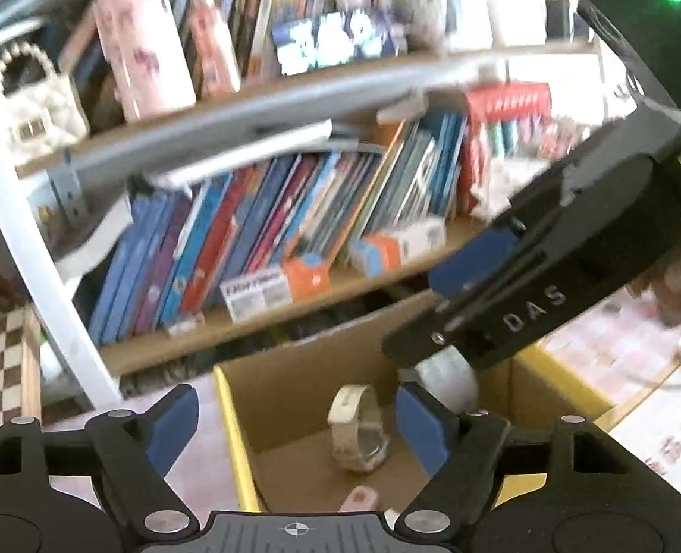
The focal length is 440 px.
Question: Using depth, how far is point x=445, y=112 from point x=68, y=223? Use cm. Round it. Digits only.
Answer: 67

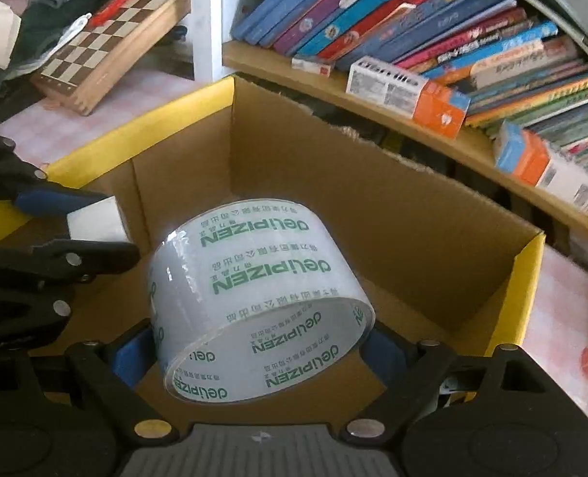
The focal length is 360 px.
Question: Using depth, how far is point x=566, y=250 from point x=225, y=6? Use cm. Round it. Digits only.
Answer: 59

